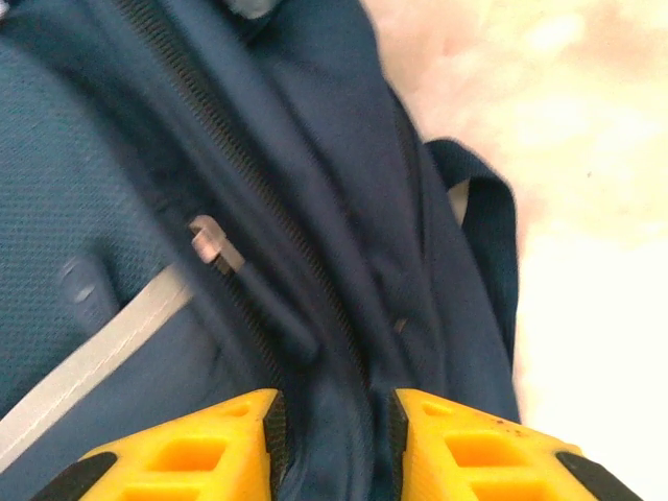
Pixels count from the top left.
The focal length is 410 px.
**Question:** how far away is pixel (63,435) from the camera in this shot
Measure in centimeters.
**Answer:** 10.6

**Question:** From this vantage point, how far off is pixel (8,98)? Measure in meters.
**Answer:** 0.105

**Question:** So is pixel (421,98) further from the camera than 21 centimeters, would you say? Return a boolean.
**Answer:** False

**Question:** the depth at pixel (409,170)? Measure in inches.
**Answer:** 5.3

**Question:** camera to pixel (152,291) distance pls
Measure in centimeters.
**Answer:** 10.3

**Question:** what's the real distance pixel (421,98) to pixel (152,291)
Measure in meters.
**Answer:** 0.122

